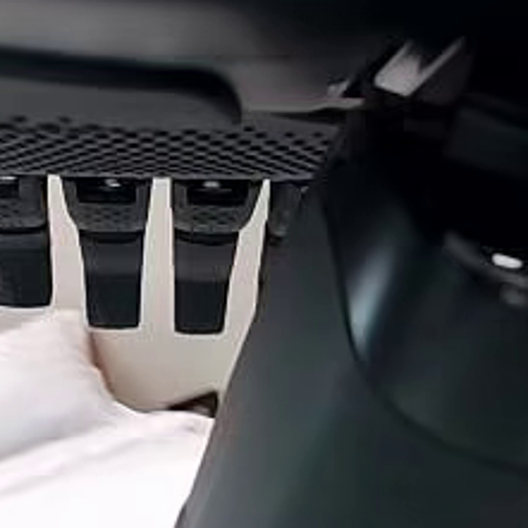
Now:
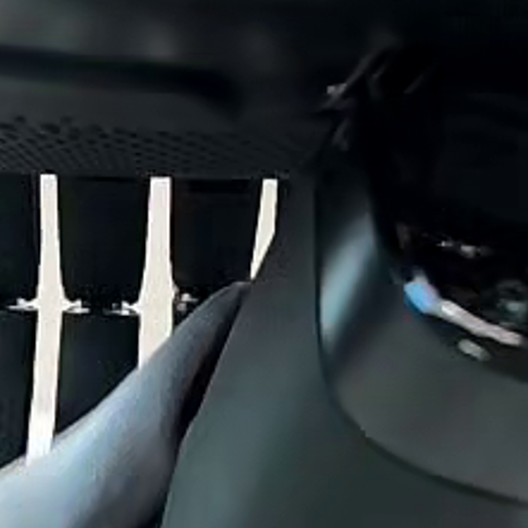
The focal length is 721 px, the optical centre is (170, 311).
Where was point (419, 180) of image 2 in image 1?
on the gripper
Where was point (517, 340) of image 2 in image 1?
on the gripper
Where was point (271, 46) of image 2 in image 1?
on the gripper
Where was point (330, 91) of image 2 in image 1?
on the gripper
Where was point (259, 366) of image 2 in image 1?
on the gripper
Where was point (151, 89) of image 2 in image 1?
on the gripper
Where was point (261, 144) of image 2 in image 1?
on the gripper
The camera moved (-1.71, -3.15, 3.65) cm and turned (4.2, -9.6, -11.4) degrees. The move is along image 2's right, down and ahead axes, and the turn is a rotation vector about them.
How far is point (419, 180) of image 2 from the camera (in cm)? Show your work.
Match in image 1: it moves with the camera, so can't triangulate
Estimated depth ≈ 6.2 cm
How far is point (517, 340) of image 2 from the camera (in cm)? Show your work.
Match in image 1: it moves with the camera, so can't triangulate
Estimated depth ≈ 5.6 cm
